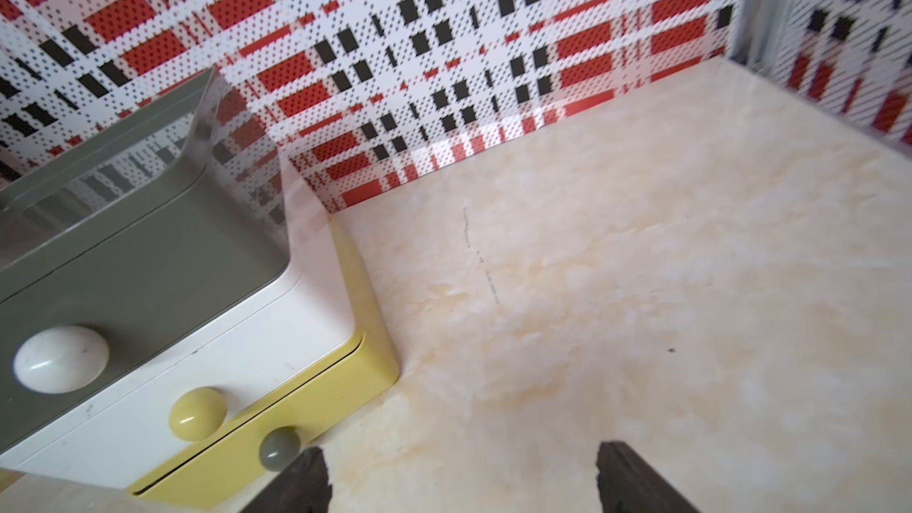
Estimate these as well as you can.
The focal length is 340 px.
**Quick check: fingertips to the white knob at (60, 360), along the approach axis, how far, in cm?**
5.7cm

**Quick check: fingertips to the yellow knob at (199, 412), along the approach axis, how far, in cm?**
8.5cm

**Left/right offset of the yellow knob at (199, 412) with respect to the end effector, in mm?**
left by 158mm

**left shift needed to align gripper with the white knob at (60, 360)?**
yep

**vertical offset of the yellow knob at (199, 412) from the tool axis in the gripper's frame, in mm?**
down by 71mm

